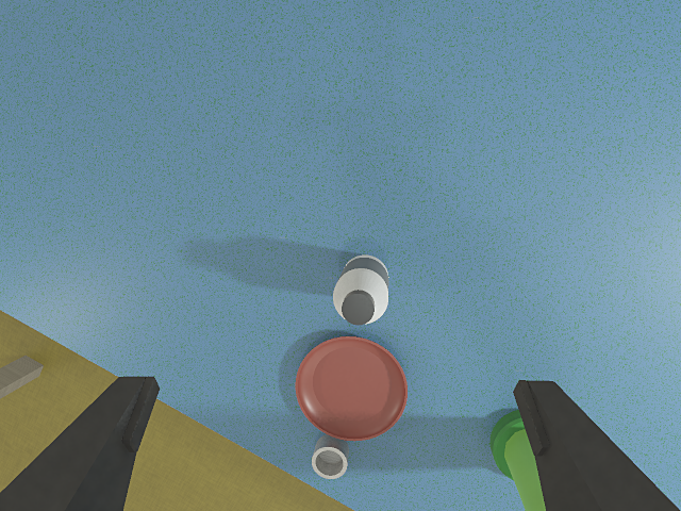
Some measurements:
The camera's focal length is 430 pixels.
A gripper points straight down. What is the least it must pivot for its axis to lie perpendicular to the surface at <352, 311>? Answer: 0°
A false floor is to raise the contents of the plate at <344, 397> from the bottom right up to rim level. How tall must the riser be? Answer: 14 mm
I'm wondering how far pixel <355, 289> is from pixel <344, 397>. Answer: 198 mm
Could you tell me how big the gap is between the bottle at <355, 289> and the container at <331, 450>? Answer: 181 mm
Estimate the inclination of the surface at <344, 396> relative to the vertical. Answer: 90°
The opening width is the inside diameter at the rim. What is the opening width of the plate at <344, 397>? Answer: 130 mm
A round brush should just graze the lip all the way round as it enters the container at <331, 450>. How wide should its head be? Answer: 35 mm
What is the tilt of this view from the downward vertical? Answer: 13°
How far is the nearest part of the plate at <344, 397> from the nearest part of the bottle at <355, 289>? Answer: 41 mm
